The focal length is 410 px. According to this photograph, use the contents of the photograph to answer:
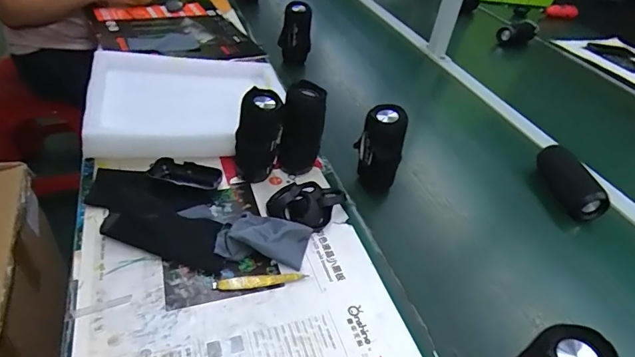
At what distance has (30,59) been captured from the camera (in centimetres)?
133.3

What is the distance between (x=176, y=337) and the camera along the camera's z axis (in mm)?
469

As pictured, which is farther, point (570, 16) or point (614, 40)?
point (570, 16)

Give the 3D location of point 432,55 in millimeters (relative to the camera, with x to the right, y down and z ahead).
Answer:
(345, -369, 1247)

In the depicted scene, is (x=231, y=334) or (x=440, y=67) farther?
(x=440, y=67)

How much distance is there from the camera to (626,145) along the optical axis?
124.9cm

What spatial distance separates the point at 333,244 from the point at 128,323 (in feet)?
0.912

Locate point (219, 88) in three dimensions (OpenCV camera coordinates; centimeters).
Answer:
(-22.9, -20.9, 97.0)

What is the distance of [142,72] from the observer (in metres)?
0.867

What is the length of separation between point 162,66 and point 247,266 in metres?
0.522

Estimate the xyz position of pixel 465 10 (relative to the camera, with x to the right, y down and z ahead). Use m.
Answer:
(0.635, -0.718, 1.779)

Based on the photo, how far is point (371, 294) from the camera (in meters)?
0.540

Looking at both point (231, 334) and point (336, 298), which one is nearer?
point (231, 334)

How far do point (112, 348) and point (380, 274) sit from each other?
33.3 centimetres

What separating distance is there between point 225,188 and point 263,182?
63 mm

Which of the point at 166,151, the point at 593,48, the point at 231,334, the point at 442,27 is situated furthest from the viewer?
the point at 593,48

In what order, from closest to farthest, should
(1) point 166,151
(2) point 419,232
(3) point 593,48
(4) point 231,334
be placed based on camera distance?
(4) point 231,334, (1) point 166,151, (2) point 419,232, (3) point 593,48

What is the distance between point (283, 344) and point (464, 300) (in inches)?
20.17

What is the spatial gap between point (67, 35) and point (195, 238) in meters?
1.015

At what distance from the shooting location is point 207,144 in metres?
0.676

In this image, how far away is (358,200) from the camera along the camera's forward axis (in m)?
0.740

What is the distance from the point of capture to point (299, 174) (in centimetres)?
71.4

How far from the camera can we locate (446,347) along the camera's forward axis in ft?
2.775
